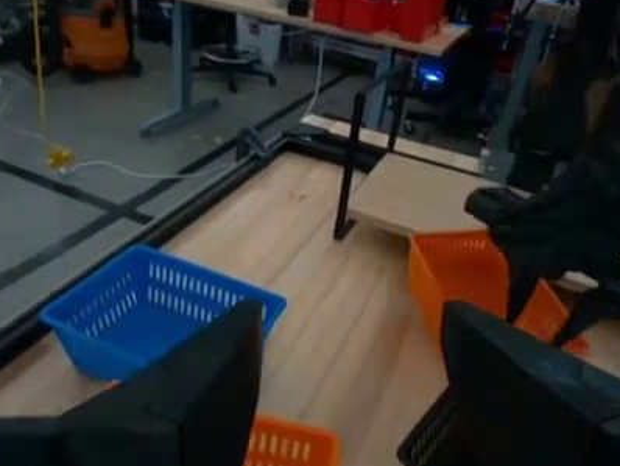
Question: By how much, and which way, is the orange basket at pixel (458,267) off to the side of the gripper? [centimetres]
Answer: right 14.0 centimetres

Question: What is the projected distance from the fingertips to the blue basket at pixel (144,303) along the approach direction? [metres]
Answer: ~0.315 metres

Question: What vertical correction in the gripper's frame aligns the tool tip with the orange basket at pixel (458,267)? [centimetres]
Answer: down 15.5 centimetres

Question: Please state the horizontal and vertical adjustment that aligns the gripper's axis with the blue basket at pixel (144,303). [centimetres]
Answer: left 16.7 centimetres and down 15.7 centimetres

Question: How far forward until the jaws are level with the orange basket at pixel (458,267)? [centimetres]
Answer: ~39.3 centimetres

